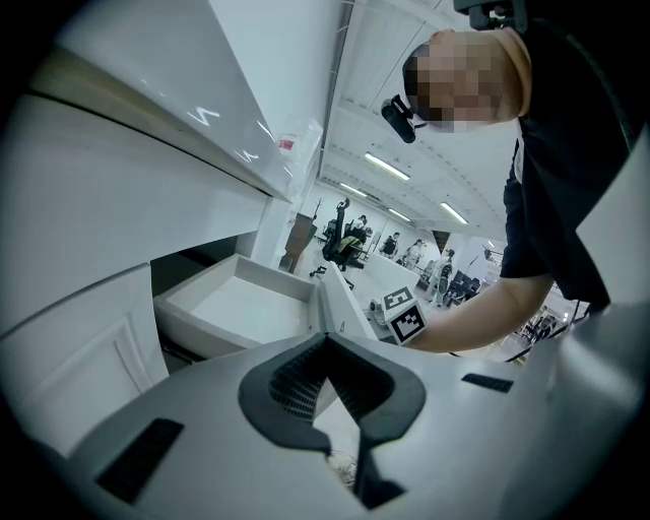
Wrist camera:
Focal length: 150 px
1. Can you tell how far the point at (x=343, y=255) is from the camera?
Roughly 207.5 cm.
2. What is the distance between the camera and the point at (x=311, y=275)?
Roughly 223.7 cm.
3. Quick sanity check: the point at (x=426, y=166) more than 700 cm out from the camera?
No.
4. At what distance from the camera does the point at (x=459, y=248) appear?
About 471.0 cm.
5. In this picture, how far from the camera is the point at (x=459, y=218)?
The point at (x=459, y=218) sits about 384.8 cm away.
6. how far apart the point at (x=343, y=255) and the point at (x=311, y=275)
roughly 56.8 cm
